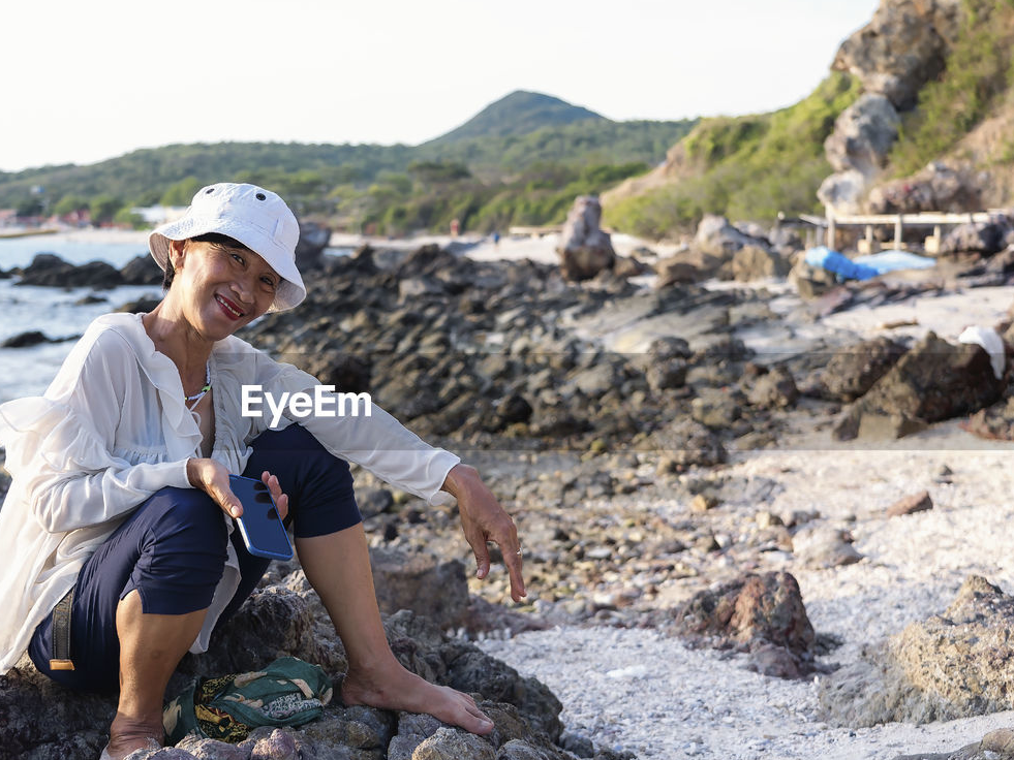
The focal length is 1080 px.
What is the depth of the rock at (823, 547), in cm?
569.5
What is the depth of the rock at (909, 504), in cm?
620.3
